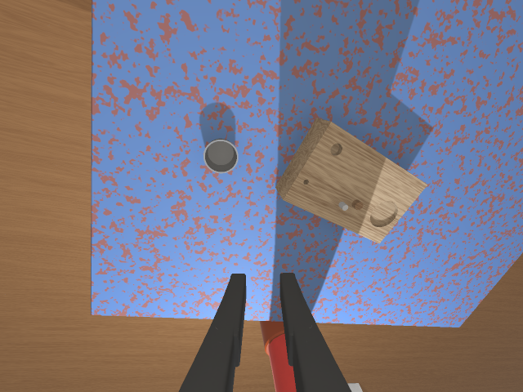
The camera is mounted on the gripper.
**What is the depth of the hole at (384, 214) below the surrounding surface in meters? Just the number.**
0.006

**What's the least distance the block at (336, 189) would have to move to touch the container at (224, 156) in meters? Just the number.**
0.071

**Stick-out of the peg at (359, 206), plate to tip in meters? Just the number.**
0.008

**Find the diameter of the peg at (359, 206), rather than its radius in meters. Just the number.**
0.012

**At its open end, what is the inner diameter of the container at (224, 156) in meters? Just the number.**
0.039

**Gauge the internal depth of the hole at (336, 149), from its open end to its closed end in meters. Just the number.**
0.008

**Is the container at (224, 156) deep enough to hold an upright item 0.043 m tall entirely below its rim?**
No

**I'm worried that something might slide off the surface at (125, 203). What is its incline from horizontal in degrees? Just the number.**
0

